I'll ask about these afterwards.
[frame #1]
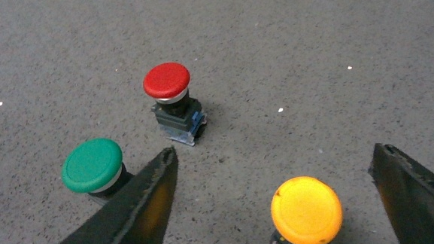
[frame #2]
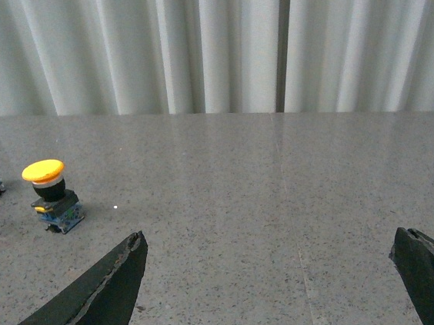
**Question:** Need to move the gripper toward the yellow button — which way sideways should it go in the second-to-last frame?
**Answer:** right

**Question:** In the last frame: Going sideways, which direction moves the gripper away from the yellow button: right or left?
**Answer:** right

